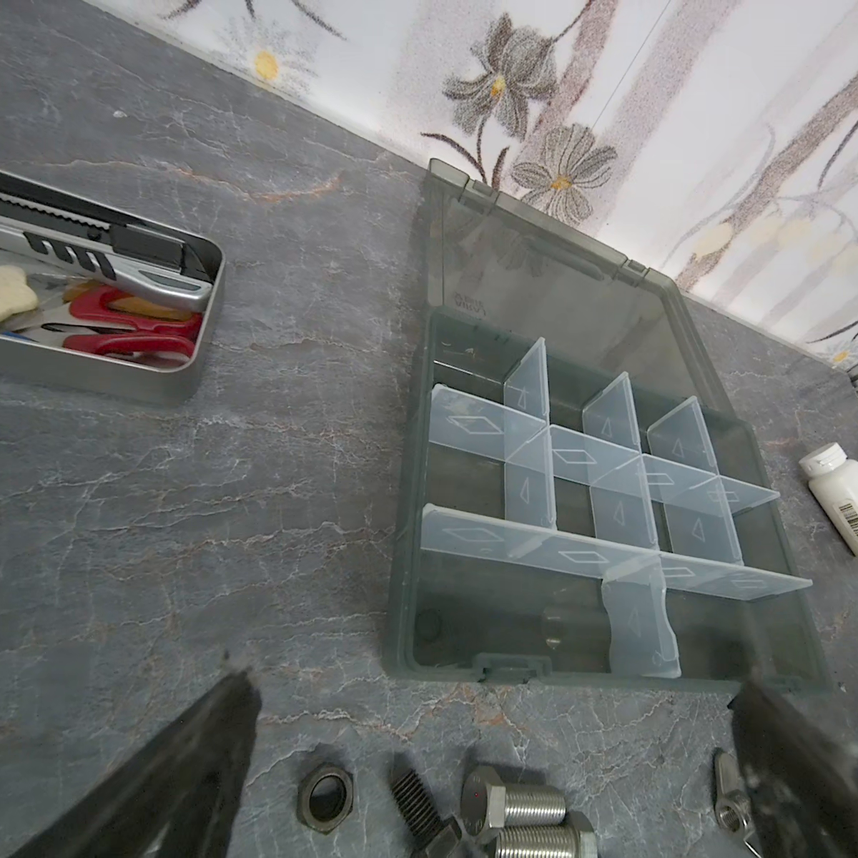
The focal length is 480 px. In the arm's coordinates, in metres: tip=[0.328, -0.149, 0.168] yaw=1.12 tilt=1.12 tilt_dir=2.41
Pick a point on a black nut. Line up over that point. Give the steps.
Black nut: at (323, 799)
Going straight down, the gripper lands at: (313, 729)
Error right in the image ~ 0.008 m
Error up in the image ~ -0.023 m
Image right, in the arm's axes = (cos(yaw), sin(yaw)) = (cos(1.12), sin(1.12)) = (0.436, 0.900)
Image up, in the arm's axes = (-sin(yaw), cos(yaw)) = (-0.900, 0.436)
Move = error right * image right + error up * image up = 0.008 * (0.436, 0.900) + (-0.023) * (-0.900, 0.436) = (0.024, -0.003) m
Goal = tip + move = (0.328, -0.149) + (0.024, -0.003) = (0.352, -0.152) m
Distance to move = sqrt(0.024**2 + (-0.003)**2) = 0.024 m
Lined up before moving (within 0.02 m)? 0.024 >= 0.02, so no
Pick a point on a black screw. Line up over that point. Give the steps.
Black screw: at (420, 805)
Going straight down, the gripper lands at: (313, 729)
Error right in the image ~ 0.047 m
Error up in the image ~ -0.026 m
Image right, in the arm's axes = (cos(yaw), sin(yaw)) = (cos(1.12), sin(1.12)) = (0.436, 0.900)
Image up, in the arm's axes = (-sin(yaw), cos(yaw)) = (-0.900, 0.436)
Move = error right * image right + error up * image up = 0.047 * (0.436, 0.900) + (-0.026) * (-0.900, 0.436) = (0.044, 0.031) m
Goal = tip + move = (0.328, -0.149) + (0.044, 0.031) = (0.372, -0.118) m
Distance to move = sqrt(0.044**2 + 0.031**2) = 0.054 m
Lined up before moving (within 0.02 m)? 0.054 >= 0.02, so no
